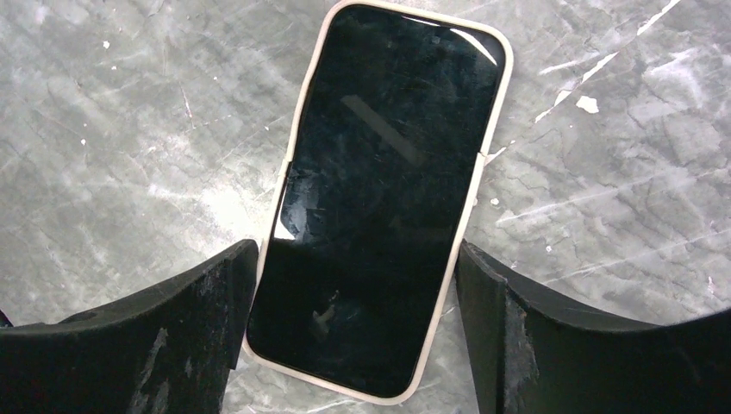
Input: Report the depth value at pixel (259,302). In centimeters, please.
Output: 15.7 centimeters
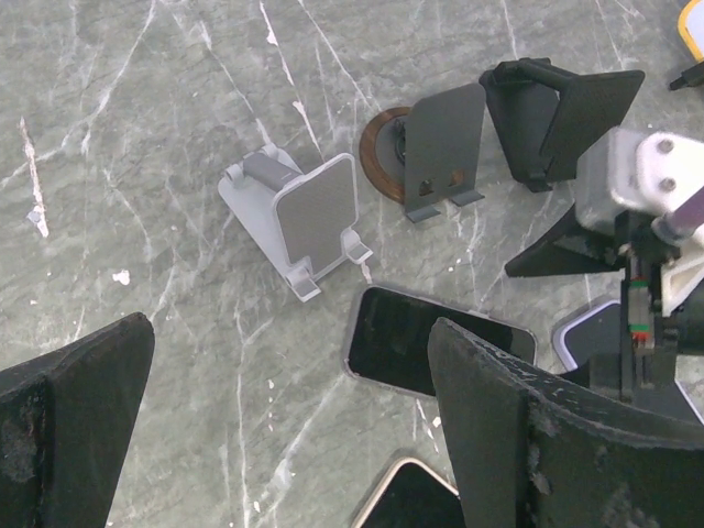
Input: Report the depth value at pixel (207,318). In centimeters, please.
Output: 34.6 centimeters
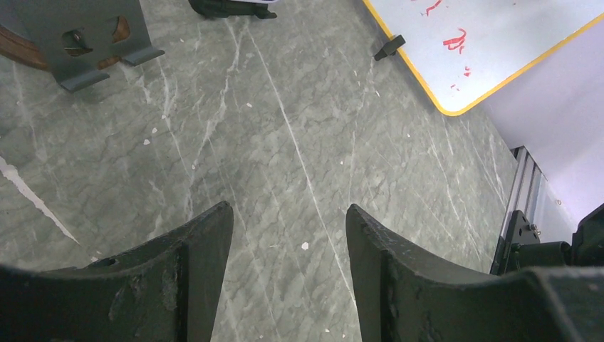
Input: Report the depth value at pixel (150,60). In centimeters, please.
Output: 23.3 centimeters
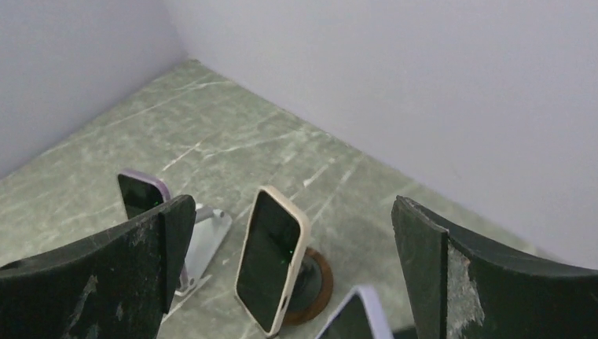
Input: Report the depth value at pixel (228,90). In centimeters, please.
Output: 69.4 centimeters
